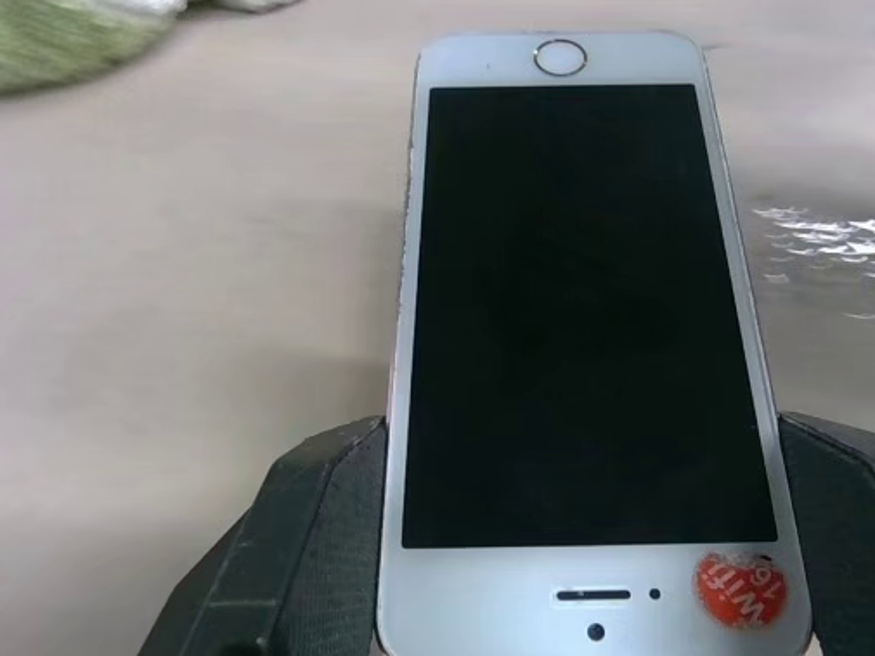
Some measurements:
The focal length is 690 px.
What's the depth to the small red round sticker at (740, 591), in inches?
4 inches
